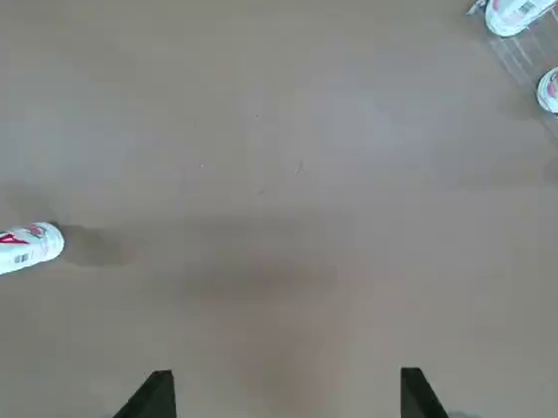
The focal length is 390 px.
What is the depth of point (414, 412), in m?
0.118
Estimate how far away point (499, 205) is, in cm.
61.5
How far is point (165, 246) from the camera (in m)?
0.656
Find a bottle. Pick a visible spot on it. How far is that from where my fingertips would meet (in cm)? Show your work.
Where the fingertips would meet: at (291, 371), depth ≈ 15.6 cm
Bottle: at (23, 248), depth ≈ 56.8 cm
Ahead = object depth - fingertip depth = 56.8 - 15.6 = 41.2 cm
Right of the fingertips ≈ -42.2 cm
Down from the fingertips ≈ -3.7 cm
Straight-line distance = sqrt(ahead^2 + right^2 + down^2) = sqrt(41.2^2 + (-42.2)^2 + (-3.7)^2) = 59.1 cm
